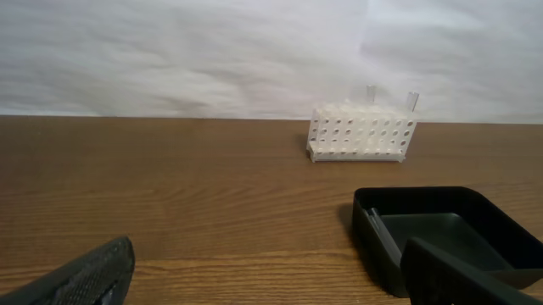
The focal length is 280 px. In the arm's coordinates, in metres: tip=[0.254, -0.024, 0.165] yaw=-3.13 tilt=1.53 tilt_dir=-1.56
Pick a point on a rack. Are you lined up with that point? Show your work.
Rack: pixel (361, 135)
Where the gripper would land, going straight down: below the image
Gap right in the image ≈ 0.160 m
Gap up in the image ≈ 0.370 m
Image right, in the arm's axes = (cos(yaw), sin(yaw)) = (cos(-3.13), sin(-3.13)) = (-1.000, -0.012)
Image up, in the arm's axes = (-sin(yaw), cos(yaw)) = (0.012, -1.000)
Move = gap right × image right + gap up × image up = 0.160 × (-1.000, -0.012) + 0.370 × (0.012, -1.000) = (-0.156, -0.372) m
Target = tip + move = (0.254, -0.024) + (-0.156, -0.372) = (0.098, -0.396) m
Distance to move = √((-0.156)² + (-0.372)²) = 0.403 m
Lined up (within 0.02 m)? 0.403 ≥ 0.02, so no
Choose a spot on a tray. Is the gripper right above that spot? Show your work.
Tray: pixel (424, 199)
Where the gripper would land, going straight down: below the image
Gap right in the image ≈ 0.219 m
Gap up in the image ≈ 0.235 m
Image right, in the arm's axes = (cos(yaw), sin(yaw)) = (cos(-3.13), sin(-3.13)) = (-1.000, -0.012)
Image up, in the arm's axes = (-sin(yaw), cos(yaw)) = (0.012, -1.000)
Move = gap right × image right + gap up × image up = 0.219 × (-1.000, -0.012) + 0.235 × (0.012, -1.000) = (-0.216, -0.238) m
Target = tip + move = (0.254, -0.024) + (-0.216, -0.238) = (0.038, -0.262) m
Distance to move = √((-0.216)² + (-0.238)²) = 0.321 m
Lined up (within 0.02 m)? 0.321 ≥ 0.02, so no
